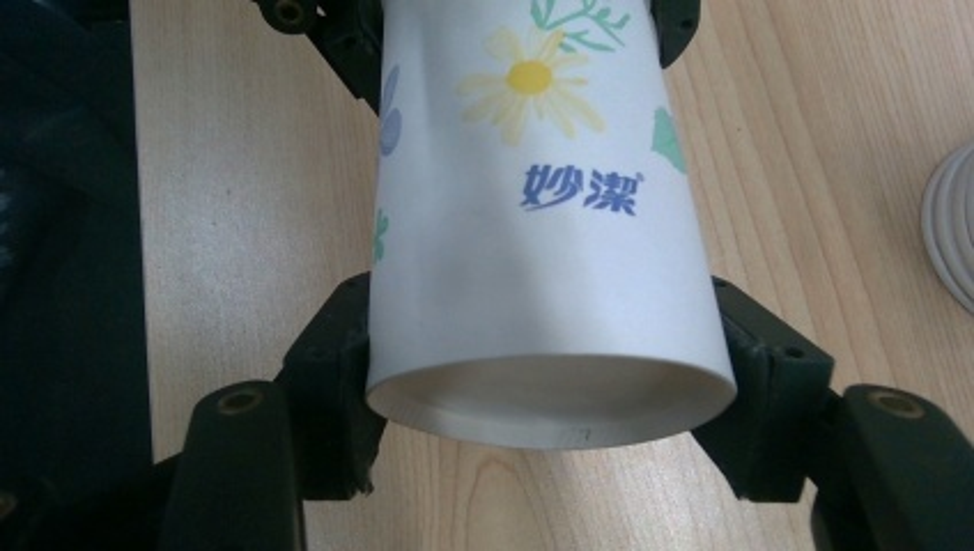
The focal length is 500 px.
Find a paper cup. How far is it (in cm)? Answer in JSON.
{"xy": [550, 347], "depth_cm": 5.8}
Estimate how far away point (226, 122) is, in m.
0.171
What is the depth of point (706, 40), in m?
0.181
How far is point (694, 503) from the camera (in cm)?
15.0
